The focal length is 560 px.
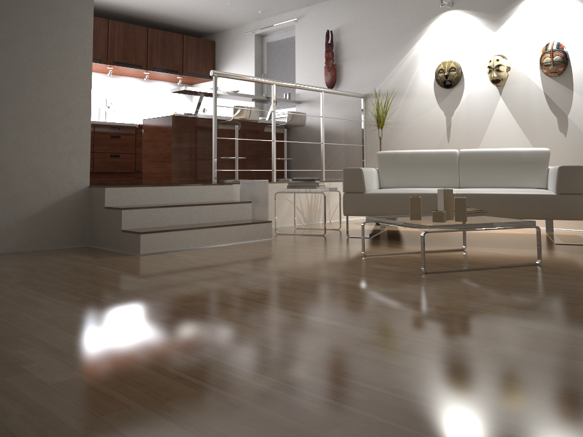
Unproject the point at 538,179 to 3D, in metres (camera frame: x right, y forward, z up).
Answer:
(2.04, 4.64, 0.32)

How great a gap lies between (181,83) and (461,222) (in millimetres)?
6763

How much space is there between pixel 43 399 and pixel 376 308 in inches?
50.4

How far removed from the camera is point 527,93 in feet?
17.5

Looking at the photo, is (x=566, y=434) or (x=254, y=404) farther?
(x=254, y=404)

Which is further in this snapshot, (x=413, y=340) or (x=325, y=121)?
(x=325, y=121)

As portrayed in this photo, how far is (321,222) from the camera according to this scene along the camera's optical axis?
6168 millimetres

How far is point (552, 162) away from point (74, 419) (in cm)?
499

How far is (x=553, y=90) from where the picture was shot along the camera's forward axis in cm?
515

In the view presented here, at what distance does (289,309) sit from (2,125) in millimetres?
2672

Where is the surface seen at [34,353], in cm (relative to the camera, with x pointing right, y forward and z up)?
(-76, 174, -40)

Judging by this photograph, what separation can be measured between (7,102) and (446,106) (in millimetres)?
4250

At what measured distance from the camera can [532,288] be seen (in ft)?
8.69

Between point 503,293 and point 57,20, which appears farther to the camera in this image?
point 57,20

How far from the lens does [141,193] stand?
14.1ft

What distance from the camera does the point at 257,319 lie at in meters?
2.12

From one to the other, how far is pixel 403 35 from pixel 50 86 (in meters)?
3.97

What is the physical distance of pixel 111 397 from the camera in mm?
1413

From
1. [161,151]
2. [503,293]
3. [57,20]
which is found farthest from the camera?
[161,151]

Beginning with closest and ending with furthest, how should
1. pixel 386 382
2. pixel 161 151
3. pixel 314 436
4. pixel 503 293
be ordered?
1. pixel 314 436
2. pixel 386 382
3. pixel 503 293
4. pixel 161 151

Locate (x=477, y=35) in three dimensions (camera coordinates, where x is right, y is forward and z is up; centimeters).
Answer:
(194, 561, 189)

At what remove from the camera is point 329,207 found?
6270mm

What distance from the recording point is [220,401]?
1384 mm
